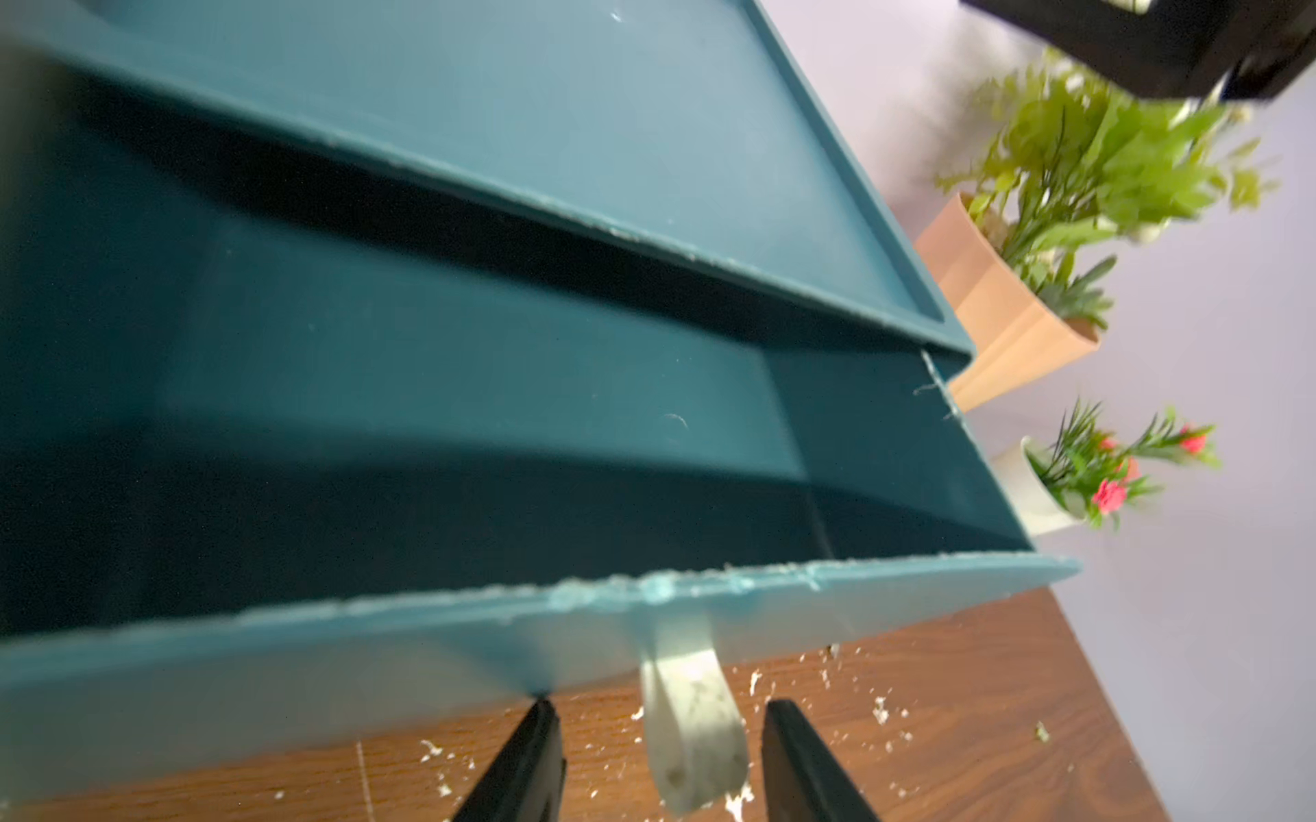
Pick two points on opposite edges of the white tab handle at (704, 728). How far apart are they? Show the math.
True size ~ 1.9 cm
Edge pixels: (646, 741), (743, 720)
Size in pixels = sqrt((743 - 646)**2 + (741 - 720)**2) = 99 px
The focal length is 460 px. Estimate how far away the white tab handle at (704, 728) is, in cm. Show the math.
Depth = focal length * true size / size in pixels = 460 * 1.9 / 99 = 8.8 cm
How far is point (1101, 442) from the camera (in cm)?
46.4
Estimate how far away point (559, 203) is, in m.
0.082
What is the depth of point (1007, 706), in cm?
42.2
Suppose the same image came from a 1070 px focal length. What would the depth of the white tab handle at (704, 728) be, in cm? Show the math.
Depth = focal length * true size / size in pixels = 1070 * 1.9 / 99 = 20.5 cm
